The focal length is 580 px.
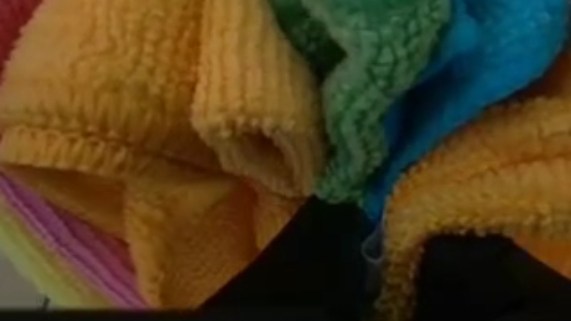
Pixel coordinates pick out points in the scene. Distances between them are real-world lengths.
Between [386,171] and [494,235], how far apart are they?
0.020 meters

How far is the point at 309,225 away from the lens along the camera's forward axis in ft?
0.265

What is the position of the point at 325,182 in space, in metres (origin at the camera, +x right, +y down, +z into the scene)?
(0.007, 0.003, 0.092)

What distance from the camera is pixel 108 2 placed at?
0.293 ft

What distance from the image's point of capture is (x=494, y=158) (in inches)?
3.36

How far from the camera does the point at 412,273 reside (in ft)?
0.283

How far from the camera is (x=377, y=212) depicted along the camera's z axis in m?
0.090

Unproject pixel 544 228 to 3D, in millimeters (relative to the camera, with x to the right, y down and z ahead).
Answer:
(37, 10, 80)

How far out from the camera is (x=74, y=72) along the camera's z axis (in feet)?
0.291

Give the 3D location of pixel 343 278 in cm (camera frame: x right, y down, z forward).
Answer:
(0.7, 1.3, 6.6)

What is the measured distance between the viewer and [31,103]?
0.298 ft

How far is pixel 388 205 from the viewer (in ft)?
0.286

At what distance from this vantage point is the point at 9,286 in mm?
225
